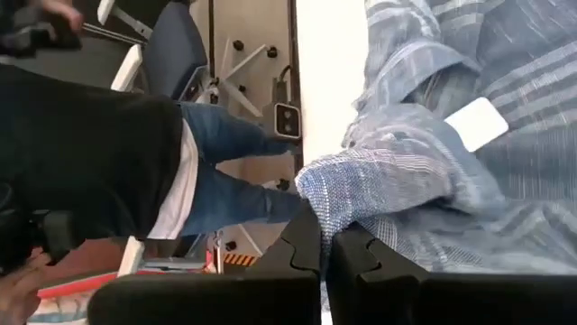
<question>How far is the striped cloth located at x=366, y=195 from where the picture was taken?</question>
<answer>9.4 centimeters</answer>
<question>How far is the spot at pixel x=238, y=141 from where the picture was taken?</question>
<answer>96.3 centimeters</answer>
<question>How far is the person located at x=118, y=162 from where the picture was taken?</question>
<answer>63.0 centimeters</answer>
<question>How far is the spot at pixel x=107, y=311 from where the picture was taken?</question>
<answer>3.4 centimeters</answer>
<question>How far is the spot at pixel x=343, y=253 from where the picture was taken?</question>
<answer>6.9 centimeters</answer>
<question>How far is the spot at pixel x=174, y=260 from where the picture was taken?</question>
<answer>131.8 centimeters</answer>
